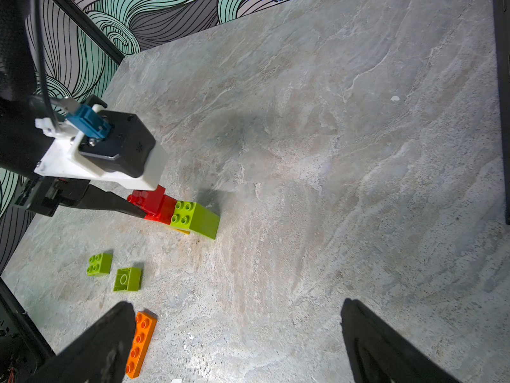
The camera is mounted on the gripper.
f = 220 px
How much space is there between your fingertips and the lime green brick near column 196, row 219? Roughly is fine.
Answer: 177 millimeters.
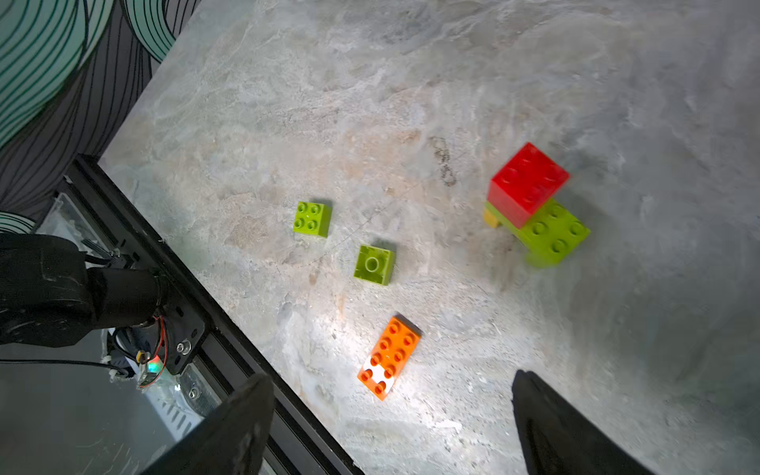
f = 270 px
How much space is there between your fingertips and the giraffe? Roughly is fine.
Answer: 122 millimeters.
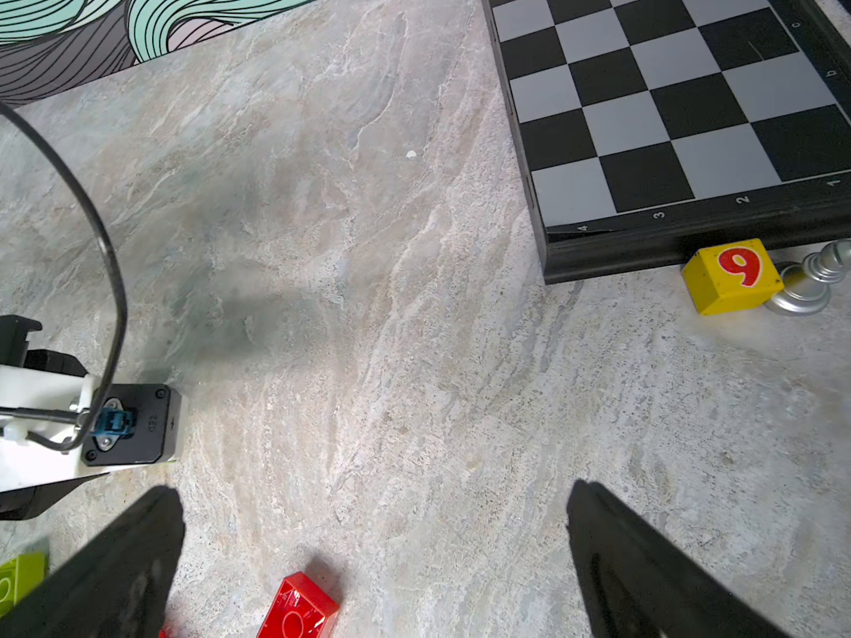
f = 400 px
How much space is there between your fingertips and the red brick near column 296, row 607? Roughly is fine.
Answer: 188 millimeters.
